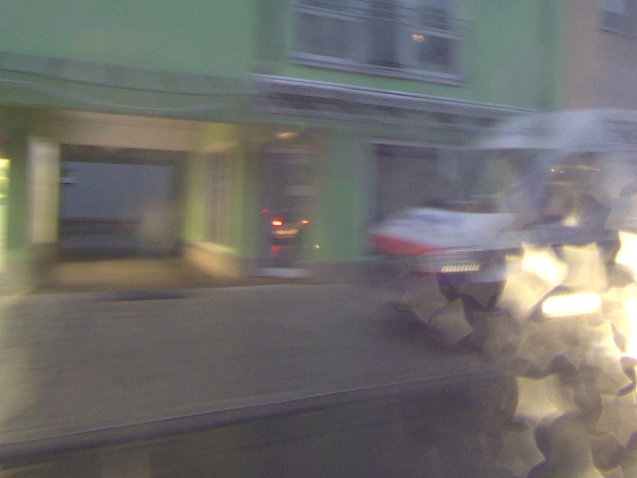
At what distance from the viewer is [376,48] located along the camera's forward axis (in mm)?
10292

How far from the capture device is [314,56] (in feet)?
32.8

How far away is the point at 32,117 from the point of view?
10000 mm

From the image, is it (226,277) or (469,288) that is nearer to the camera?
(469,288)

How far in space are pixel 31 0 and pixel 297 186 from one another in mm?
4392

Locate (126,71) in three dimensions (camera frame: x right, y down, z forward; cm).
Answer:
(-261, -224, 928)

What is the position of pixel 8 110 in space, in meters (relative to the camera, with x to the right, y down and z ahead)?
(-4.22, -1.75, 9.68)

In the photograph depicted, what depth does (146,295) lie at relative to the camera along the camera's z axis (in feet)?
29.5

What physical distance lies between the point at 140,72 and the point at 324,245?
11.8 ft

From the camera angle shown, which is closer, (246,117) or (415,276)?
(415,276)

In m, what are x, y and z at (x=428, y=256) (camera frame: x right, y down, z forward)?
(1.12, 0.18, 6.38)

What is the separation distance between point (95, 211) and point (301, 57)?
20516mm

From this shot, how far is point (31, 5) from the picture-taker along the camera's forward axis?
8.86m

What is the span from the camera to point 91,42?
9099mm

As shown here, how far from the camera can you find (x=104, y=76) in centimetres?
924

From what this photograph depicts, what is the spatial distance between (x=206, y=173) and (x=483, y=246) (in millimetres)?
8313

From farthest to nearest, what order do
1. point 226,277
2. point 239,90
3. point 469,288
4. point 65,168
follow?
1. point 65,168
2. point 226,277
3. point 239,90
4. point 469,288

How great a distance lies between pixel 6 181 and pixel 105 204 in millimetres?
19148

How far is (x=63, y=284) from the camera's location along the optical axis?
9.68 metres

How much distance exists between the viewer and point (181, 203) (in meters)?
16.6

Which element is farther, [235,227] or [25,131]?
[235,227]

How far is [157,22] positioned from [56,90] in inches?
62.0

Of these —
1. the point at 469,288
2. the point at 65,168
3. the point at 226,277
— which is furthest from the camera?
the point at 65,168
